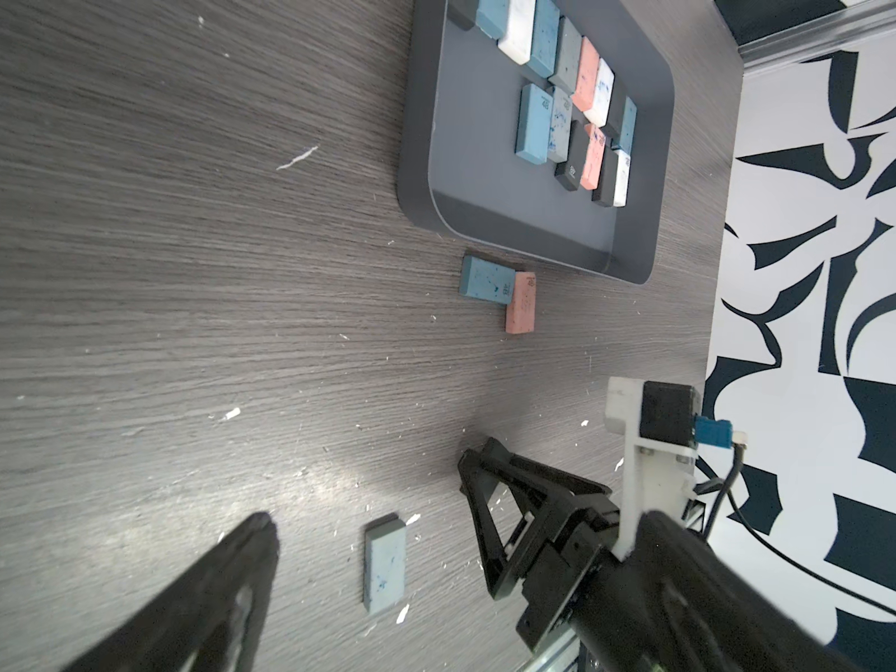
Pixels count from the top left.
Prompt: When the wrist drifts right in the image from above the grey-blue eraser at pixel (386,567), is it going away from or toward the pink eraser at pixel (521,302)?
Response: toward

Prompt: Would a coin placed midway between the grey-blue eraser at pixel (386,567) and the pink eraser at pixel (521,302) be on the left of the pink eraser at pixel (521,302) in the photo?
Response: yes

